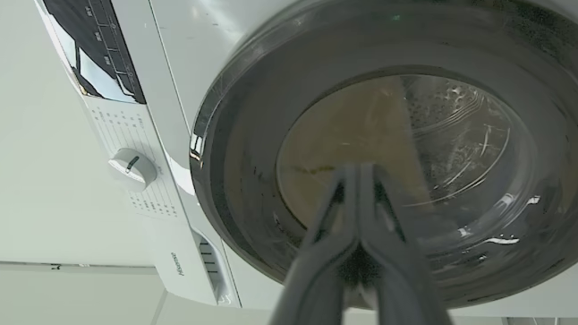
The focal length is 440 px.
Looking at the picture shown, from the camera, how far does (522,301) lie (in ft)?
2.101

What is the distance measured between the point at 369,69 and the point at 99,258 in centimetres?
159.6

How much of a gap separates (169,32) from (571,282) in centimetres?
62.8

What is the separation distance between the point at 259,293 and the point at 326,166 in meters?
0.276

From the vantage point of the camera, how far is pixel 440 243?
1.978 feet

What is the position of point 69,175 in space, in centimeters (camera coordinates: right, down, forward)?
(-67.1, 4.0, 146.2)

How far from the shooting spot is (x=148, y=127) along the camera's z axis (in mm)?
536

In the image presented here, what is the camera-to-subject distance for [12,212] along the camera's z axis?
1624mm

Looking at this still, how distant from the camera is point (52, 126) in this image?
134.3cm

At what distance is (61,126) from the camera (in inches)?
52.68

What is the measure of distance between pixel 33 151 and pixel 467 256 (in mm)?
1312

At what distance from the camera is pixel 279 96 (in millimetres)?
429

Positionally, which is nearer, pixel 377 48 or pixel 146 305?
pixel 377 48

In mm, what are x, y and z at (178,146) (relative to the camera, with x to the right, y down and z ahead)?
(-129, -20, 544)

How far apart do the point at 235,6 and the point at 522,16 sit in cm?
25.1

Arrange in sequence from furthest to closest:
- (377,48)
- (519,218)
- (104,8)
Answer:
(519,218) > (104,8) > (377,48)

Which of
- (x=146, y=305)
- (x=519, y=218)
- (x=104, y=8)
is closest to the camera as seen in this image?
(x=104, y=8)

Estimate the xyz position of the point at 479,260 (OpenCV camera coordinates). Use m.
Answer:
(0.258, 0.135, 0.572)

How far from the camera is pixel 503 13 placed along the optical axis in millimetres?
325

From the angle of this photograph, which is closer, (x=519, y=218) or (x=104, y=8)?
(x=104, y=8)

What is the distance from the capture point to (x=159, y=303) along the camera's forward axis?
5.300 feet

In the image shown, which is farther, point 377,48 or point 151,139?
point 151,139

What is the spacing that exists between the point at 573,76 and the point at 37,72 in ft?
4.141
